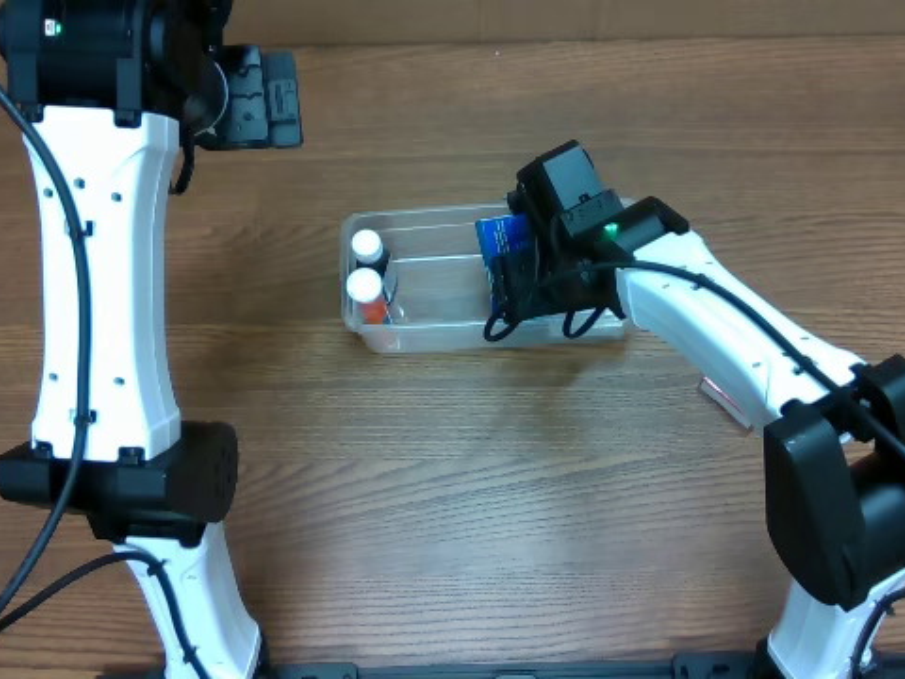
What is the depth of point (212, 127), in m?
0.57
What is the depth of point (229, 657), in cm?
63.8
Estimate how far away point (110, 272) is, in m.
0.43
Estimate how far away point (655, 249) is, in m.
0.60
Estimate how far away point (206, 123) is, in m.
0.56
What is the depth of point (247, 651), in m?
0.67
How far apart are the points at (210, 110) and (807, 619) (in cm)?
52.3
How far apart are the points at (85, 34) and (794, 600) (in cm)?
55.8
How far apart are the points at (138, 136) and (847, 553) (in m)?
0.43
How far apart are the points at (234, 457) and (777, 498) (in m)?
0.33
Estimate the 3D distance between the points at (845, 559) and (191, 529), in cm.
37.8
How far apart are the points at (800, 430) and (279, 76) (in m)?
0.43
